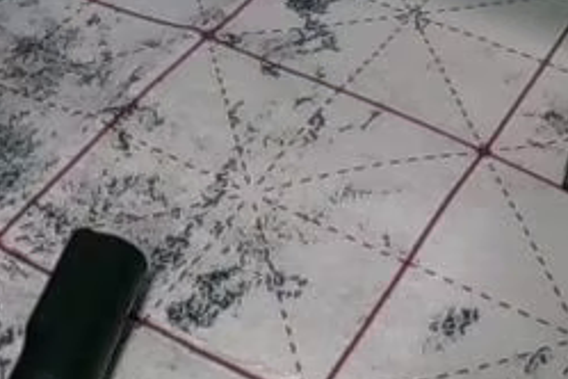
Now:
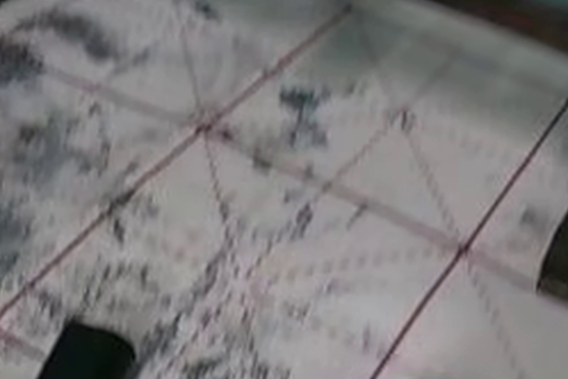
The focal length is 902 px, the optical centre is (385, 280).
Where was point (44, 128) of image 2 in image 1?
[42, 42]
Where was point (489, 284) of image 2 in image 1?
[512, 183]
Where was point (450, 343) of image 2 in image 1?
[474, 245]
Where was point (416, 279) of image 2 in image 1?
[436, 181]
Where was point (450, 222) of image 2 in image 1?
[470, 122]
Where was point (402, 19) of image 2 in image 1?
out of view
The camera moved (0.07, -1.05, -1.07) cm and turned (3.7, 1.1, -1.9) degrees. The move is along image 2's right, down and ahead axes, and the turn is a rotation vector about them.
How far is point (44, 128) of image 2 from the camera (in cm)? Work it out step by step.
Match in image 1: (42, 42)
Lens distortion: small
Corrected for the turn = (42, 42) rotated by (-3.7, -1.1, 1.9) degrees = (35, 90)
Disparity in y = 90 - 128 = -38 px
Pixels from centre = 90 - 280 = -190 px
Depth = (focal length * move down - pixels from centre * move ahead) / disparity = (902 * (-1.05) - (-190) * (-1.07)) / (-38) = (-947.1 - 203.3) / (-38) = -1150.4 / (-38) = 30.3 cm
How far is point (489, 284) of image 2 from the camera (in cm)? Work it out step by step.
Match in image 1: (512, 183)
Lens distortion: small
Corrected for the turn = (512, 183) rotated by (-3.7, -1.1, 1.9) degrees = (496, 246)
Disparity in y = 246 - 284 = -38 px
Pixels from centre = 246 - 280 = -34 px
Depth = (focal length * move down - pixels from centre * move ahead) / disparity = (902 * (-1.05) - (-34) * (-1.07)) / (-38) = (-947.1 - 36.38) / (-38) = -983.48 / (-38) = 25.9 cm
